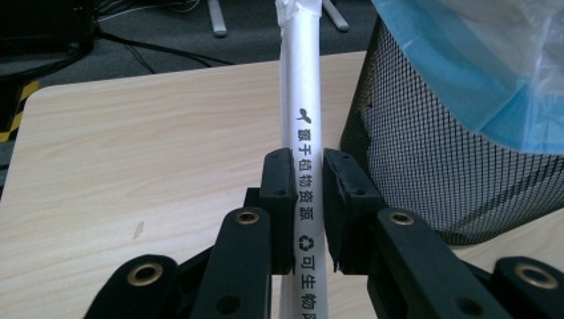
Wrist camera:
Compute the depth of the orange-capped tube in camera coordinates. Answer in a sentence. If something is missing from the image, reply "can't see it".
can't see it
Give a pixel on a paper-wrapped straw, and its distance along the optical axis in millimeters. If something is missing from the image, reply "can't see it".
303,125, 107 millimeters
